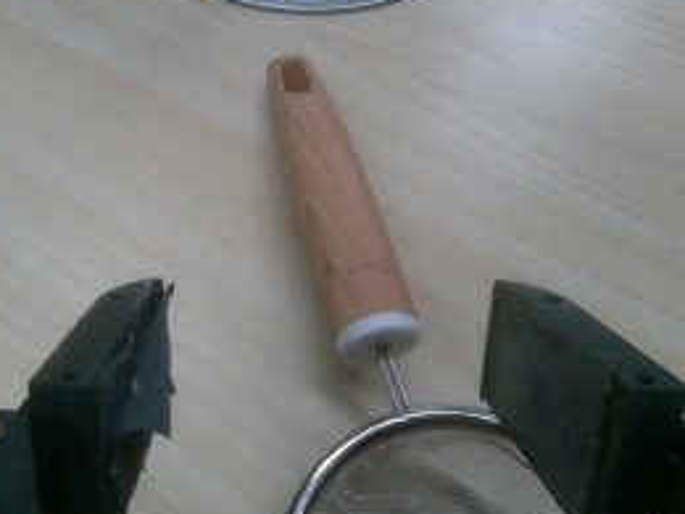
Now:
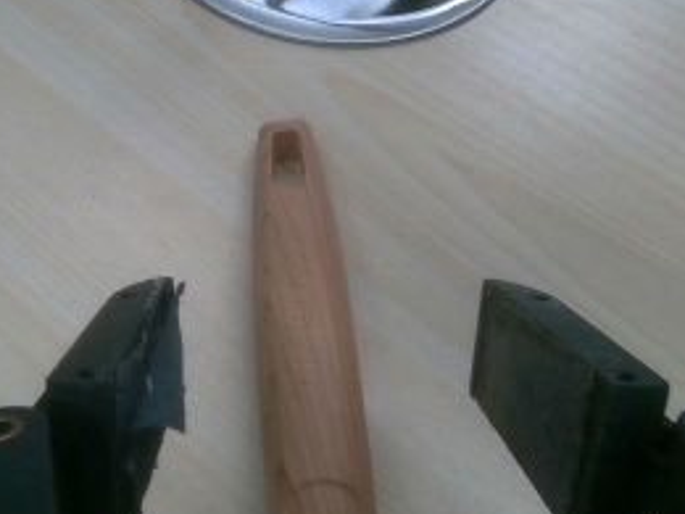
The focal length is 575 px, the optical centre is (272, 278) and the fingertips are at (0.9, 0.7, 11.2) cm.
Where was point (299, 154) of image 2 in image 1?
[304, 77]
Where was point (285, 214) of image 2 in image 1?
[300, 108]
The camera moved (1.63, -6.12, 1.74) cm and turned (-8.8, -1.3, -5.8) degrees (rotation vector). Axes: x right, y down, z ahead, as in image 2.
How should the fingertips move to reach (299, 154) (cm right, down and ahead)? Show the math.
Same point in image 1: (304, 77)
Lens distortion: small
With the camera's turn undone = (304, 77) rotated by (8.8, 1.3, 5.8) degrees = (346, -24)
Parallax in y = -24 − 154 = -178 px
Pixels from centre = -24 − 278 = -302 px
Depth = (focal length × move down − pixels from centre × move ahead) ÷ parallax = (575 × (-6.12) − (-302) × 1.74) ÷ (-178) = (-3519 − (-525.48)) ÷ (-178) = -2993.52 ÷ (-178) = 16.8 cm
Right of the camera = (x − centre x) × depth ÷ focal length = (299 − 272) × 16.8 ÷ 575 = 0.8 cm
Down from the camera = (y − centre y) × depth ÷ focal length = (154 − 278) × 16.8 ÷ 575 = -3.6 cm
Offset = (right, down, depth) − fingertips = (0.8, -3.6, 16.8) − (0.9, 0.7, 11.2) = (-0.1, -4.3, 5.6) cm
Between the fingers? no
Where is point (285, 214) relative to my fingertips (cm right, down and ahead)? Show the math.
Same point in image 1: (300, 108)
Lens distortion: small
With the camera's turn undone = (300, 108) rotated by (8.8, 1.3, 5.8) degrees = (338, 11)
Parallax in y = 11 − 214 = -203 px
Pixels from centre = 11 − 278 = -267 px
Depth = (focal length × move down − pixels from centre × move ahead) ÷ parallax = (575 × (-6.12) − (-267) × 1.74) ÷ (-203) = (-3519 − (-464.58)) ÷ (-203) = -3054.42 ÷ (-203) = 15.0 cm
Right of the camera = (x − centre x) × depth ÷ focal length = (285 − 272) × 15.0 ÷ 575 = 0.3 cm
Down from the camera = (y − centre y) × depth ÷ focal length = (214 − 278) × 15.0 ÷ 575 = -1.7 cm
Offset = (right, down, depth) − fingertips = (0.3, -1.7, 15.0) − (0.9, 0.7, 11.2) = (-0.6, -2.4, 3.8) cm
Between the fingers? no
